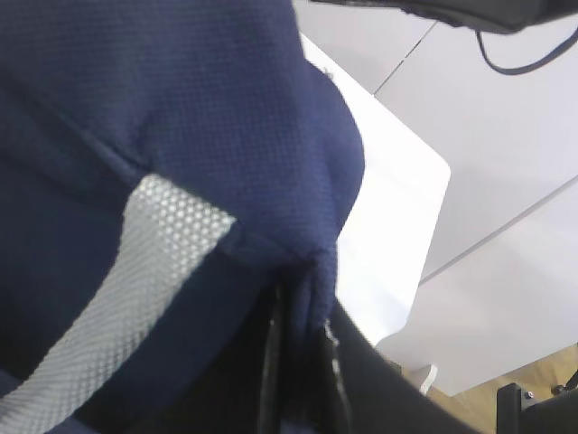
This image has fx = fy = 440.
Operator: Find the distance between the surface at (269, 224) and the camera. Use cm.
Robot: 9.7 cm
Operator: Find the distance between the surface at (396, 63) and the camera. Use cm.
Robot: 90.2 cm
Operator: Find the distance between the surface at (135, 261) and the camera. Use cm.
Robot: 10.0 cm
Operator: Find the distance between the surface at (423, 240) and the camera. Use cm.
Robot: 58.0 cm
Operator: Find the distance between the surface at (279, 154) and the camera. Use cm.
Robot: 9.8 cm
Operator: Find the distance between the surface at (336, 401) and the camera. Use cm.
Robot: 6.9 cm
